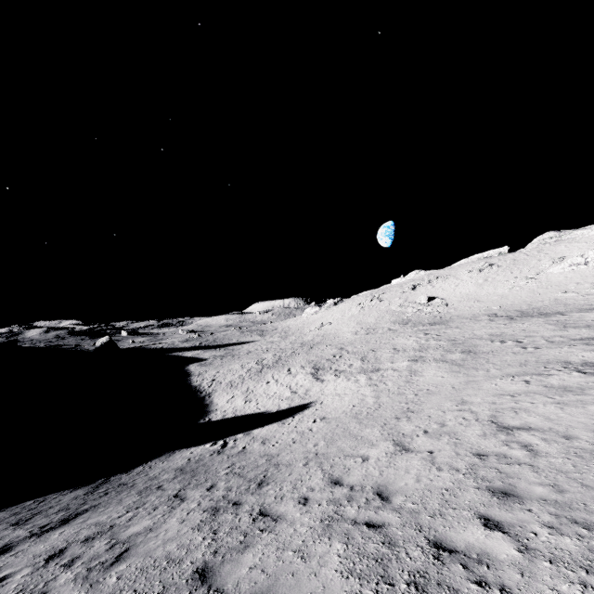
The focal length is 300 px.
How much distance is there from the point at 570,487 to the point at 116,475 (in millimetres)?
16636

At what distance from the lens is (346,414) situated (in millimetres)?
16516

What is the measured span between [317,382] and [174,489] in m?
17.5

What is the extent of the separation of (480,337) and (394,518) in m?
24.9

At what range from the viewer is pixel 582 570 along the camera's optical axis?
373 centimetres

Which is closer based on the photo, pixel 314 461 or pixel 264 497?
pixel 264 497

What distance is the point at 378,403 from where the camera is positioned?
1716cm

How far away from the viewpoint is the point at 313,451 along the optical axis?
1196cm

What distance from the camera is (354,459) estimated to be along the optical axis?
388 inches

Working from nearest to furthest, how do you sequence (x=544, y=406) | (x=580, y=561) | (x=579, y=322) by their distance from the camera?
1. (x=580, y=561)
2. (x=544, y=406)
3. (x=579, y=322)

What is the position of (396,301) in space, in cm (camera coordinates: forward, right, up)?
(5806, 1951, -82)

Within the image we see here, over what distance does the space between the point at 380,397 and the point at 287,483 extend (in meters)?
10.5

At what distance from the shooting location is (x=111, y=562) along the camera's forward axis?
610 centimetres

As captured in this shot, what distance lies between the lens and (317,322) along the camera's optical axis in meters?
69.3

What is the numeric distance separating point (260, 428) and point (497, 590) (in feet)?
52.5

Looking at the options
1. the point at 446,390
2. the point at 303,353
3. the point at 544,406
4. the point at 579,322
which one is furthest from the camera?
the point at 303,353

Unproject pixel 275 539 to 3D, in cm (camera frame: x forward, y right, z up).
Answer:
(588, -43, -480)

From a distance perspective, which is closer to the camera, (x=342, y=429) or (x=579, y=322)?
(x=342, y=429)

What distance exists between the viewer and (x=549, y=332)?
72.7 ft

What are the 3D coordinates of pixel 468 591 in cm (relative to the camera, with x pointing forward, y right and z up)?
(376, 217, -373)

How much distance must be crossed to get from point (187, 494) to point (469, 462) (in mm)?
8614

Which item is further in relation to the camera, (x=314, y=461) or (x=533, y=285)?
(x=533, y=285)

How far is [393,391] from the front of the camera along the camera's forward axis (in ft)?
61.1
